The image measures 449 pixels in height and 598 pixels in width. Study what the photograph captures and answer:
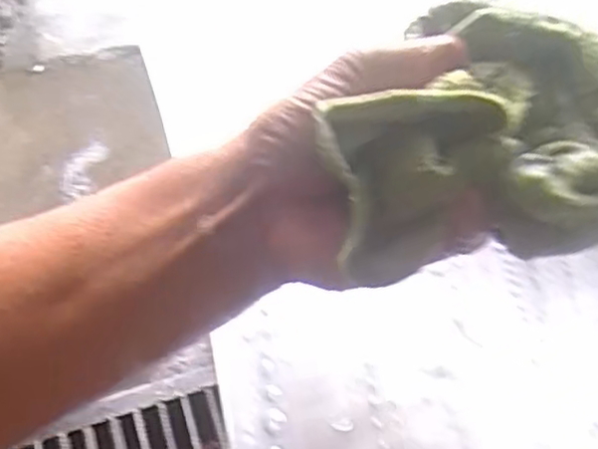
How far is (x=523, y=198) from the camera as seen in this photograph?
0.246 meters

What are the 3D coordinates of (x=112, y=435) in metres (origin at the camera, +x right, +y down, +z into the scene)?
(-0.352, 0.399, 1.343)

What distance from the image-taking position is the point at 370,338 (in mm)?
390

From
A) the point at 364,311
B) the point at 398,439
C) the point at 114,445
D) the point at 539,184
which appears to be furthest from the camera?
the point at 114,445

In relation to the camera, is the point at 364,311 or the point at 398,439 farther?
the point at 364,311

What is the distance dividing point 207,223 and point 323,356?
14.1 centimetres

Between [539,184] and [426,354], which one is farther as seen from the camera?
[426,354]

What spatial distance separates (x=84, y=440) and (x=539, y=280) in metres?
1.141

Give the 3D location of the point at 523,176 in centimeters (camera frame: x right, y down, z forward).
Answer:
(7.6, -1.6, 24.7)

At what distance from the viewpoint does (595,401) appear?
1.194 feet

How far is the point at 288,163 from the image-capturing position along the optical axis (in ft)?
0.903

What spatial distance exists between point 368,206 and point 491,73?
0.074 meters

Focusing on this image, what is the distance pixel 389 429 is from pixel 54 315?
0.181 metres

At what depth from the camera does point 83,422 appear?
133.4 centimetres

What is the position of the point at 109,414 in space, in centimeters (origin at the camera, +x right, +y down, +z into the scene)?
(-36.5, 36.7, 137.3)

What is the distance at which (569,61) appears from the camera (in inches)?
10.11

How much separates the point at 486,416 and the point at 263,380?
117 millimetres

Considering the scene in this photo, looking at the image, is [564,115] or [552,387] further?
[552,387]

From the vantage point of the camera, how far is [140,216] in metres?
0.276

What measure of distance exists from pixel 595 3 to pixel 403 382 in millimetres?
398

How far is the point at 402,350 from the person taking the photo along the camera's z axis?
38.4 centimetres

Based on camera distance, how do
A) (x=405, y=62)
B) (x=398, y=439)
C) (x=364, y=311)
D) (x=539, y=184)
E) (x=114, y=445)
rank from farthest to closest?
(x=114, y=445)
(x=364, y=311)
(x=398, y=439)
(x=405, y=62)
(x=539, y=184)

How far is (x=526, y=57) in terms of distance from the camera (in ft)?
0.883
